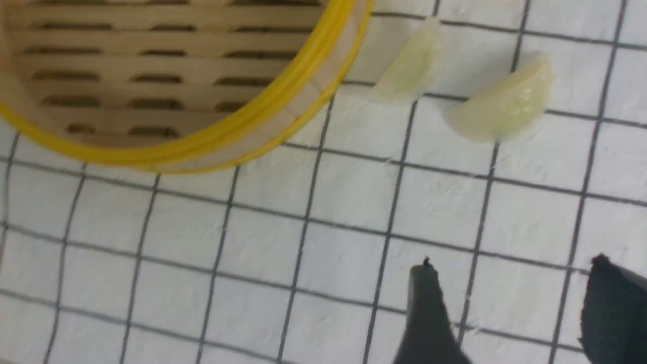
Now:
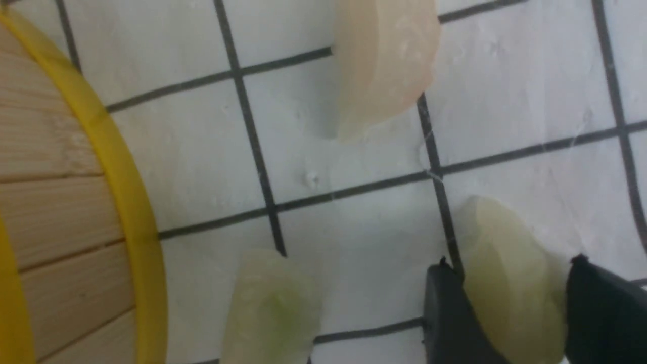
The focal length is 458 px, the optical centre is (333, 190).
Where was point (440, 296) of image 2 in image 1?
on the gripper
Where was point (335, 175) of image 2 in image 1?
[463, 21]
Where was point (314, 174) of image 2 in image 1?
[453, 17]
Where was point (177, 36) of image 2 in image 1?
out of view
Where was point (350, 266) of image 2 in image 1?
[451, 68]
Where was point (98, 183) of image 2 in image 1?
out of view
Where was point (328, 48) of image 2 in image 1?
out of view
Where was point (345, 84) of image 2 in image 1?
out of view
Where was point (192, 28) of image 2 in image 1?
out of view
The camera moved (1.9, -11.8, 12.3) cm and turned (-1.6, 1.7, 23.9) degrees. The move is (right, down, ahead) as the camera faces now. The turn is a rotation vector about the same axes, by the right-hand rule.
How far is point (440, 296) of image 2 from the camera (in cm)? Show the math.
In image 1: it moves with the camera, so can't triangulate
Depth: about 9.5 cm
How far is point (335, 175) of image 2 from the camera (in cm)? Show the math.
In image 1: (463, 21)
Lens distortion: small
Corrected for the turn = (463, 21) rotated by (1.6, -1.7, -23.9) degrees = (368, -28)
Parallax in y = -28 - 175 = -203 px
Pixels from centre = -28 - 190 = -218 px
Depth = (focal length * move down - pixels from centre * move ahead) / parallax = (458 * (-11.8) - (-218) * 12.3) / (-203) = (-5404.4 - (-2681.4)) / (-203) = -2723 / (-203) = 13.4 cm
